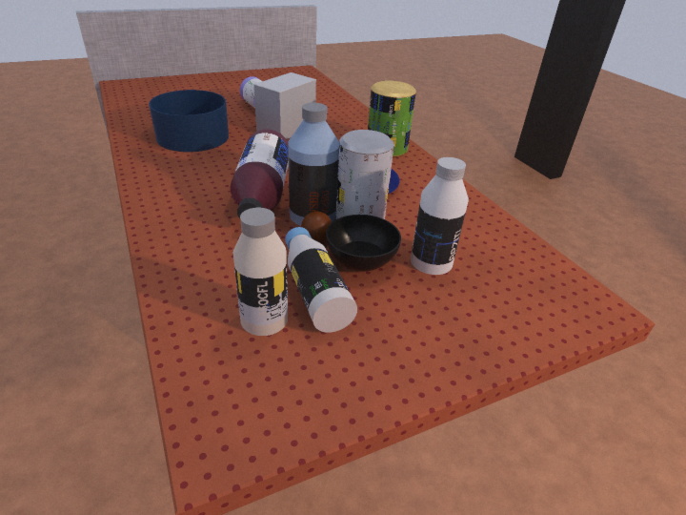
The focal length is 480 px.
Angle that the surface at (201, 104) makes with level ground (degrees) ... 89 deg
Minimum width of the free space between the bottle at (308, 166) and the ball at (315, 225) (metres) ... 0.009 metres
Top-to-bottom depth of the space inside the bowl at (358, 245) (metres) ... 0.030 metres
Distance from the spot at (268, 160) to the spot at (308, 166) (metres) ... 0.085 metres
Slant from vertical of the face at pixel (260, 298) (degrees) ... 0 deg
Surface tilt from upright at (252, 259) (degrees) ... 25 deg
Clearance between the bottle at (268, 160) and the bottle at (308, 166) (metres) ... 0.009 metres
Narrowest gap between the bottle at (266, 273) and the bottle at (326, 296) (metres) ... 0.016 metres
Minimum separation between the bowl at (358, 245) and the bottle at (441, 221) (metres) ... 0.017 metres
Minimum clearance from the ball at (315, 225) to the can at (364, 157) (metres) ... 0.019 metres
